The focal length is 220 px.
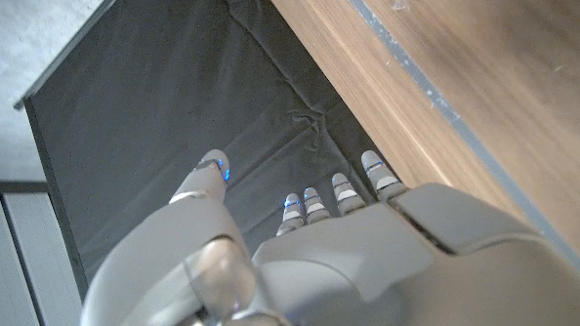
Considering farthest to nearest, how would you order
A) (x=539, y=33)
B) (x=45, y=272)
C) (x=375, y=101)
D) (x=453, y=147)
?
1. (x=45, y=272)
2. (x=375, y=101)
3. (x=453, y=147)
4. (x=539, y=33)

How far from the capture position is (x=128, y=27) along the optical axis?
27.69 inches

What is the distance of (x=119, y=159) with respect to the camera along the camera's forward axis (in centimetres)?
63.0

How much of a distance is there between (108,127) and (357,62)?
2.414 ft

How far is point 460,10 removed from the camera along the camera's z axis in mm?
155

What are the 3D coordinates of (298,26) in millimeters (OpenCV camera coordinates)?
(18, -278, 489)

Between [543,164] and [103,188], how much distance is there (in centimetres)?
87.5

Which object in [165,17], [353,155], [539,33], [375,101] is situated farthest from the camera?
[165,17]

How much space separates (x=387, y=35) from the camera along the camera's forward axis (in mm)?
240

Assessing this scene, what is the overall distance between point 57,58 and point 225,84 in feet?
2.33

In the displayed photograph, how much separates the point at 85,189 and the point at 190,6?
0.60 m

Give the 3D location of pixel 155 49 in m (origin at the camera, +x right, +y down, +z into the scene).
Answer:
(-0.409, -0.318, 0.660)

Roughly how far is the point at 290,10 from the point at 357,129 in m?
0.28

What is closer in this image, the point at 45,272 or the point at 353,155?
the point at 353,155

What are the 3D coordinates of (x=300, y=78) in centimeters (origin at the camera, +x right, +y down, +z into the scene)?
(2.5, -18.7, 53.0)

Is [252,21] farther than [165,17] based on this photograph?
No

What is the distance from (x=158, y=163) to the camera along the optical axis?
1.945ft

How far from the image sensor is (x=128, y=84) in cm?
66.6

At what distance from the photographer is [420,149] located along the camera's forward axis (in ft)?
1.05

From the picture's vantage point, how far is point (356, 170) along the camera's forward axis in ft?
1.55

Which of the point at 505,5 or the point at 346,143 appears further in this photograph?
the point at 346,143

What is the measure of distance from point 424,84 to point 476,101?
56 millimetres

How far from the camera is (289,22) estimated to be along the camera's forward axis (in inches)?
21.04
